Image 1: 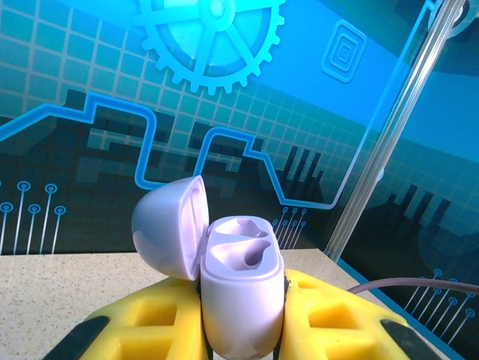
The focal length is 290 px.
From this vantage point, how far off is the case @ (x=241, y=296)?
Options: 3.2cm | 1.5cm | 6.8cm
6.8cm
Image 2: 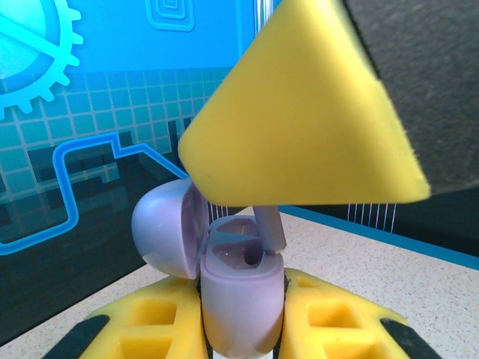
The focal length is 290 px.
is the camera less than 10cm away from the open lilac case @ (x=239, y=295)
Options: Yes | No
Yes
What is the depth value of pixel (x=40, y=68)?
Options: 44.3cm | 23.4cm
44.3cm
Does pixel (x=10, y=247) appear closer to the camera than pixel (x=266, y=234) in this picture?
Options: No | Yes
No
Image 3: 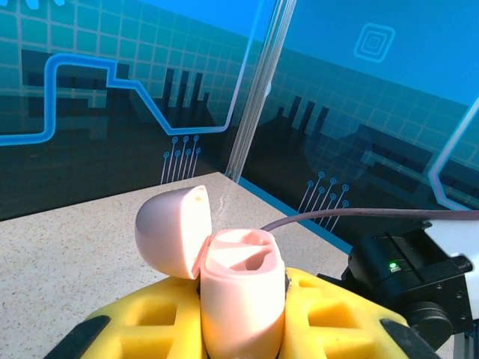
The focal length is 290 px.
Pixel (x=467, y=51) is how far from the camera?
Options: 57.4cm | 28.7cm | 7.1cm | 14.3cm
57.4cm
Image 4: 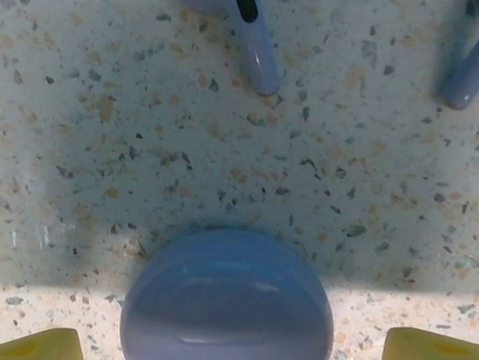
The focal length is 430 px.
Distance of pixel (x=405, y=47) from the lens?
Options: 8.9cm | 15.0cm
8.9cm
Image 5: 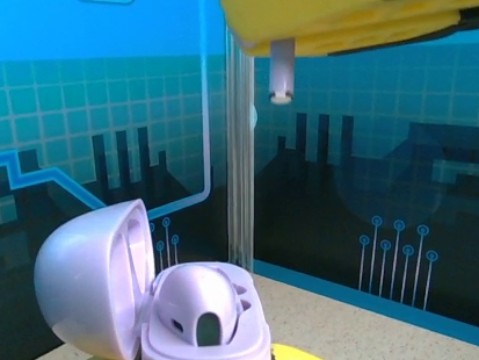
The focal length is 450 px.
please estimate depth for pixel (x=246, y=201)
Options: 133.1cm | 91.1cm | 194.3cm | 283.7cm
91.1cm
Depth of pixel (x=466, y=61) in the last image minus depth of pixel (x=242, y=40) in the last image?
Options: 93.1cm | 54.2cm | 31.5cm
54.2cm
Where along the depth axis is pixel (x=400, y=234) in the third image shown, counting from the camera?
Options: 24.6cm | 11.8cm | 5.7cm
24.6cm
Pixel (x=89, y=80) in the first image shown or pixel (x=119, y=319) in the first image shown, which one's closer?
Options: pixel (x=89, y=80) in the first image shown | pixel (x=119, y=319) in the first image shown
pixel (x=119, y=319) in the first image shown
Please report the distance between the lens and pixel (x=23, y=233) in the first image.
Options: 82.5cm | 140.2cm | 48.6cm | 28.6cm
48.6cm
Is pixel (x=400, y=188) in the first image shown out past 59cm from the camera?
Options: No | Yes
Yes
